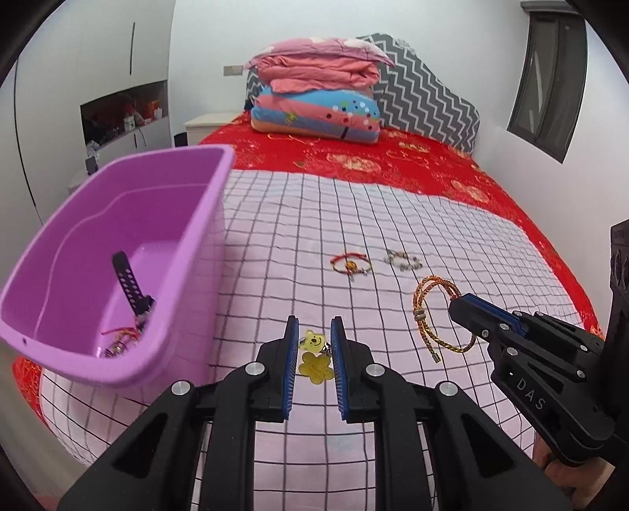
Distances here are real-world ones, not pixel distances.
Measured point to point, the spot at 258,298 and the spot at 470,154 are 207.3 centimetres apart.
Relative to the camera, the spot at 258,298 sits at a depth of 35.4 centimetres.
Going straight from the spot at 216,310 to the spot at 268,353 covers 26.2 centimetres.
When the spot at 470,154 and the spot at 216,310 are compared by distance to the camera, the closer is the spot at 216,310.
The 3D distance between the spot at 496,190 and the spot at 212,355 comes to 150.6 centimetres.
